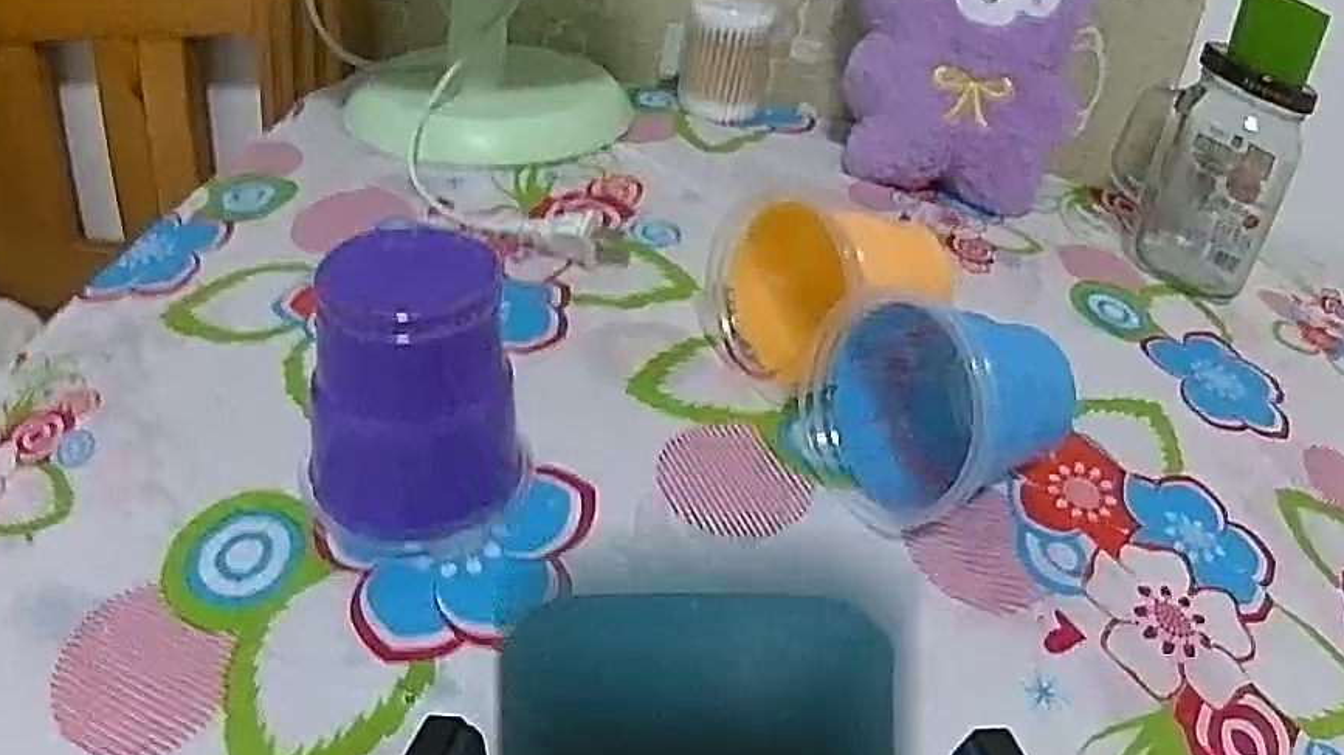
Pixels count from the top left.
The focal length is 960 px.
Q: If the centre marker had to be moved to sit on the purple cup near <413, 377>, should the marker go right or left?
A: left
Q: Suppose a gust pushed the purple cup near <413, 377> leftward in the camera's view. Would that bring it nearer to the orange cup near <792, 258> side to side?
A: no
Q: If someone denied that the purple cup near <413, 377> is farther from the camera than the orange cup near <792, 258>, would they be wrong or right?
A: right
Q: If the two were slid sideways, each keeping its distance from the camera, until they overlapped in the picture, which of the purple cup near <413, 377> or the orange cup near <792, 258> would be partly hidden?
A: the orange cup
